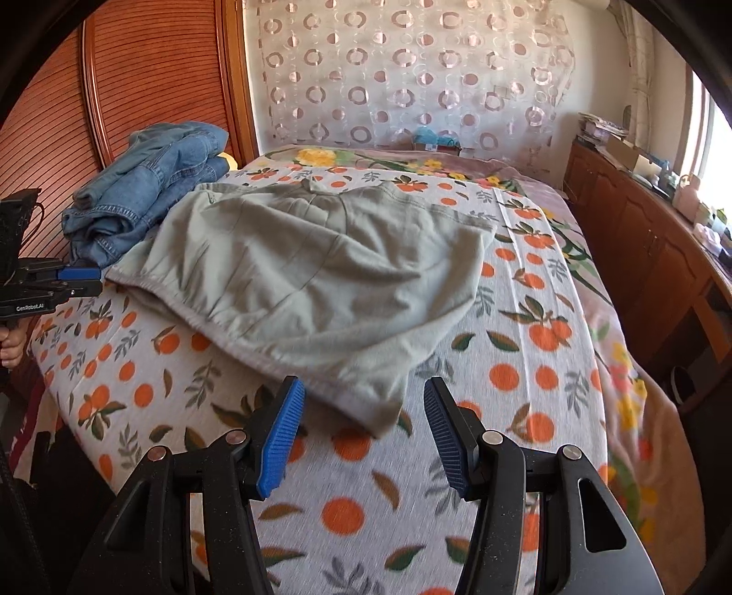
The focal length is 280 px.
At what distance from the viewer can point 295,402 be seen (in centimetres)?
10.5

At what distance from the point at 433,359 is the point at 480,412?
0.165 ft

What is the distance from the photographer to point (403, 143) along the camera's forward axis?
180.9 cm

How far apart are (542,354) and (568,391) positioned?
0.04m

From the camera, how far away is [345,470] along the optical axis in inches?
5.69

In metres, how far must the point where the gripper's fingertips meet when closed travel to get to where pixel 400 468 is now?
0.06

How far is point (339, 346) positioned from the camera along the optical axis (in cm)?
18.6

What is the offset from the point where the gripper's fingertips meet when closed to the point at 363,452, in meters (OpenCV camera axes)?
(0.000, 0.042, 0.023)

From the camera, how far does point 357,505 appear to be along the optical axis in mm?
131

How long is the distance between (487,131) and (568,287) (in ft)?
6.34

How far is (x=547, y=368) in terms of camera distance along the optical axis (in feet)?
0.59

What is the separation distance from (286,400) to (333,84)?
7.349 ft

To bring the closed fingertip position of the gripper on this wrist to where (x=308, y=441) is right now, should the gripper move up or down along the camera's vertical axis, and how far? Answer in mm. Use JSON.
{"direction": "down", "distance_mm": 38}

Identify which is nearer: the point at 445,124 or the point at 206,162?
the point at 206,162

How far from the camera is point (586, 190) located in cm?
126.9

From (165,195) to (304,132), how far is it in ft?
6.62

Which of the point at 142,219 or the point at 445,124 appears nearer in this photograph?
the point at 142,219

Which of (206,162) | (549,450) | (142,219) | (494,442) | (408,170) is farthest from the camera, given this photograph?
(408,170)

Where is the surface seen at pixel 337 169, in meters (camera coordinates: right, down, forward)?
(-0.041, -0.245, 0.431)

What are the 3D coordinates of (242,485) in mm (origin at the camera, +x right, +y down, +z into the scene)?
(-32, 45, 62)

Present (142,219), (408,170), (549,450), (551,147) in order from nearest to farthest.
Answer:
(549,450), (142,219), (408,170), (551,147)

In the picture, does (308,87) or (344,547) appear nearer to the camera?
(344,547)

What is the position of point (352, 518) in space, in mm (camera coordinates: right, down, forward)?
(-5, 109, 125)

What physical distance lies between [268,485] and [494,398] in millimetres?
154

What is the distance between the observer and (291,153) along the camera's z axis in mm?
1205

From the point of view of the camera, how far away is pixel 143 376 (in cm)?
18.3

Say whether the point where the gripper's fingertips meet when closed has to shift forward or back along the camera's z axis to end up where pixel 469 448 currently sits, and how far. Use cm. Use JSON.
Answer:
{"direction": "back", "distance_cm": 5.6}
